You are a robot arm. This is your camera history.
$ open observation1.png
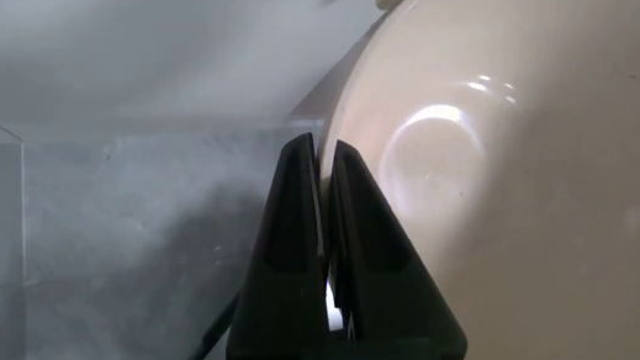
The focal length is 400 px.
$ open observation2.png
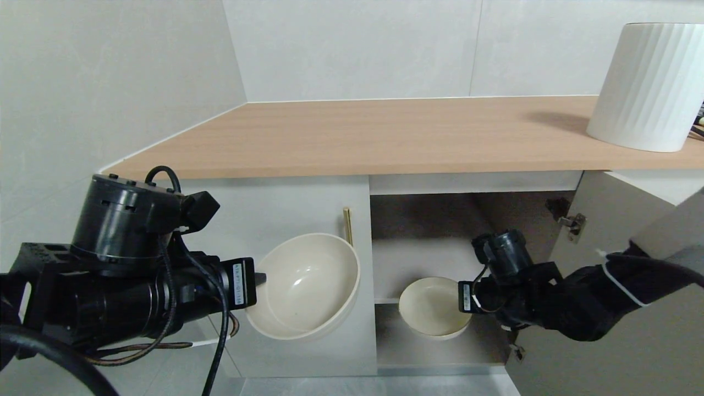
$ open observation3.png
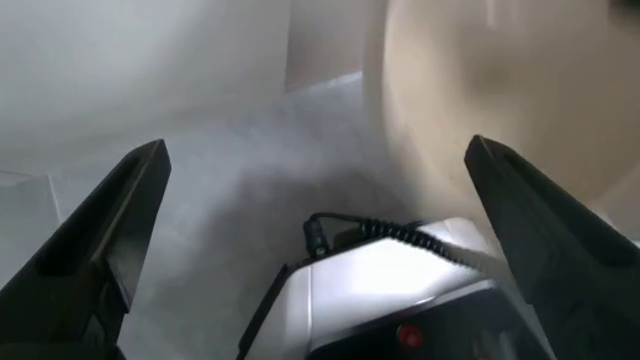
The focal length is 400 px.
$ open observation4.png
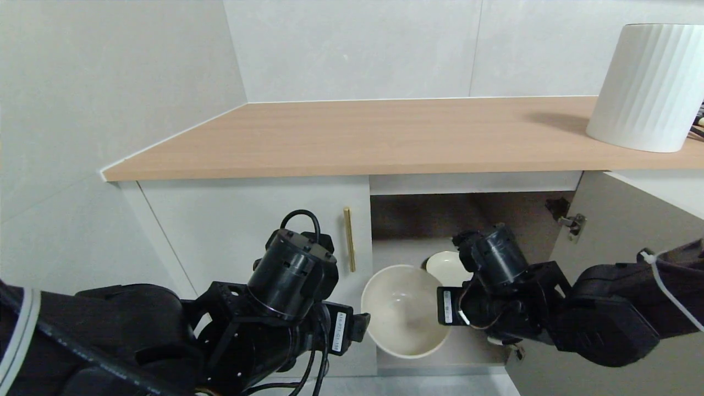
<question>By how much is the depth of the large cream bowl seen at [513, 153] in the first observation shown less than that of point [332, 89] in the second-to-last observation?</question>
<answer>57.1 cm</answer>
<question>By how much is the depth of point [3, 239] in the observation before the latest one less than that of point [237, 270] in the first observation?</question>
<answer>23.8 cm</answer>
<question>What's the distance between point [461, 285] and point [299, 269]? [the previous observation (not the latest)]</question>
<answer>Roughly 20.3 cm</answer>
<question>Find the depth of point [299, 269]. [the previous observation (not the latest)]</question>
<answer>Roughly 48.2 cm</answer>
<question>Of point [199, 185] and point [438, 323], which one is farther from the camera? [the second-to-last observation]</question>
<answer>Point [199, 185]</answer>
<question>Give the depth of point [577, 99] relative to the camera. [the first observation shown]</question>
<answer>Roughly 16.6 cm</answer>
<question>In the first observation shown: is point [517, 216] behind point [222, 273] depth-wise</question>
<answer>Nope</answer>
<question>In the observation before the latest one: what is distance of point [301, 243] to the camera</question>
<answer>Roughly 71.9 cm</answer>
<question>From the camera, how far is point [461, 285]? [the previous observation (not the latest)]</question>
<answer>Roughly 51.1 cm</answer>
